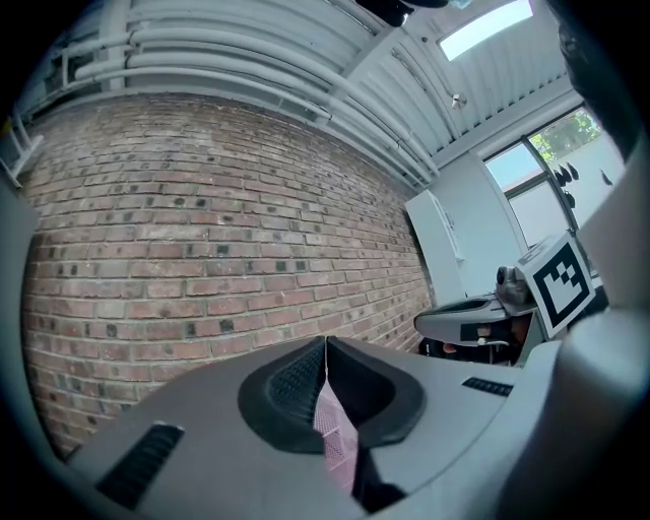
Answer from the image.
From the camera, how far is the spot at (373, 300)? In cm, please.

76.1 cm.

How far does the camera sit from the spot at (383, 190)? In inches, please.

51.8 in.

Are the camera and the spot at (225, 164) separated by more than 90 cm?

Nope.

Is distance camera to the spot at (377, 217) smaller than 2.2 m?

Yep.

